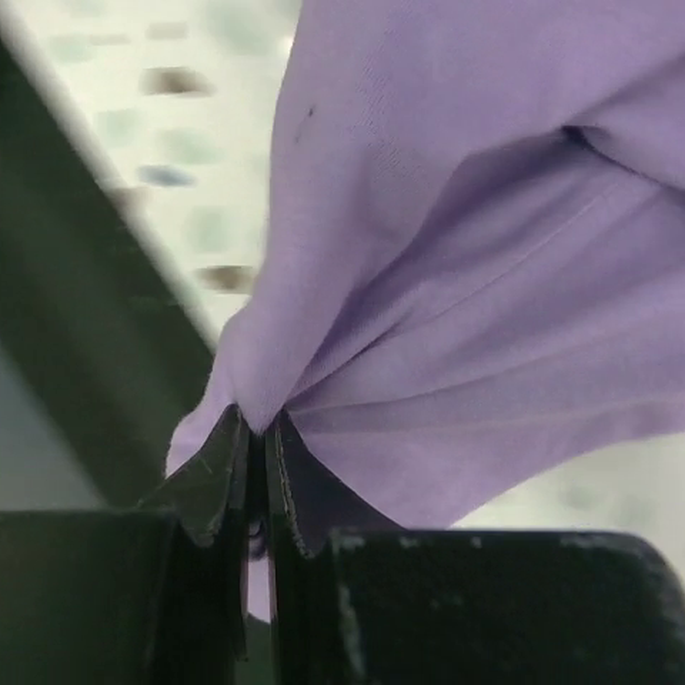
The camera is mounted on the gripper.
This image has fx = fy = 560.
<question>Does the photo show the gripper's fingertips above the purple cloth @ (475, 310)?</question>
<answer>no</answer>
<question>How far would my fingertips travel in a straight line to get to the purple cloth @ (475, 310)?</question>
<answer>approximately 7.7 centimetres</answer>
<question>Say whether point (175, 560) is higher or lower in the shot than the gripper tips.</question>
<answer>lower</answer>
